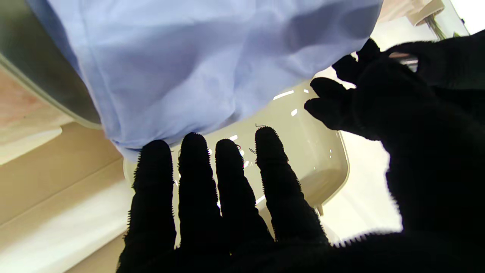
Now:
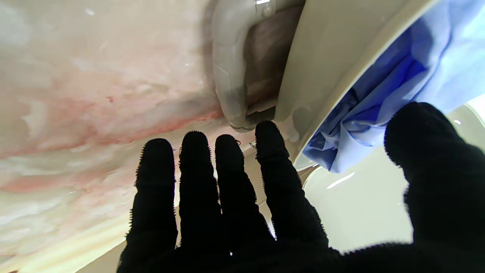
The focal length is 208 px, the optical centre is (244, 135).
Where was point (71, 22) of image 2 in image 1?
out of view
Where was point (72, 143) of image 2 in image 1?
out of view
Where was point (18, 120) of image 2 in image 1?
out of view
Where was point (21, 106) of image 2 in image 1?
out of view
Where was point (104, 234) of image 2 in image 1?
out of view
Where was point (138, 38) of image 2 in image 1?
out of view
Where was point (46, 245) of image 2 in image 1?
out of view
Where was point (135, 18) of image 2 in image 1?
out of view
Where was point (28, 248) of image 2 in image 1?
out of view
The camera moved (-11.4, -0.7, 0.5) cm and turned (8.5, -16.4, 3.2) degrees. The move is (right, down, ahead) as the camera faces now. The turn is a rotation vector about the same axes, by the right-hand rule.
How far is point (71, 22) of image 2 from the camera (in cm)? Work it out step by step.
In image 1: out of view, so can't triangulate
Estimated depth ≈ 8.1 cm
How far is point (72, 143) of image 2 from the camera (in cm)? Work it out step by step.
In image 1: out of view, so can't triangulate
Estimated depth ≈ 13.4 cm
